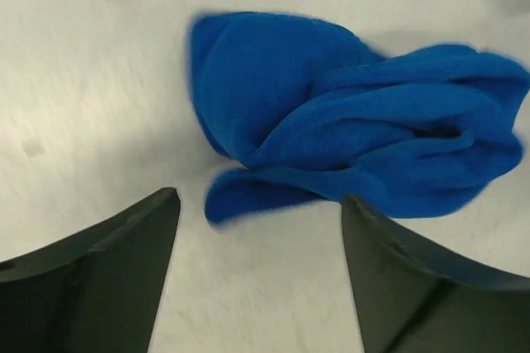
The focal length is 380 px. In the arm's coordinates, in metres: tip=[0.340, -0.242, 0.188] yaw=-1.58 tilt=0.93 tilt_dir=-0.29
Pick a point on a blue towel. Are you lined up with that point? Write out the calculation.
Blue towel: at (382, 128)
Spot straight below the gripper: (192, 175)
Offset right in the picture ≈ 0.134 m
Offset up in the picture ≈ 0.039 m
Picture right, in the arm's axes = (cos(yaw), sin(yaw)) = (cos(-1.58), sin(-1.58)) = (-0.009, -1.000)
Picture up, in the arm's axes = (-sin(yaw), cos(yaw)) = (1.000, -0.009)
Move = offset right * picture right + offset up * picture up = 0.134 * (-0.009, -1.000) + 0.039 * (1.000, -0.009) = (0.038, -0.134) m
Goal = tip + move = (0.340, -0.242) + (0.038, -0.134) = (0.378, -0.376) m
Distance to move = sqrt(0.038^2 + (-0.134)^2) = 0.139 m
Lined up (within 0.02 m)? 0.139 >= 0.02, so no
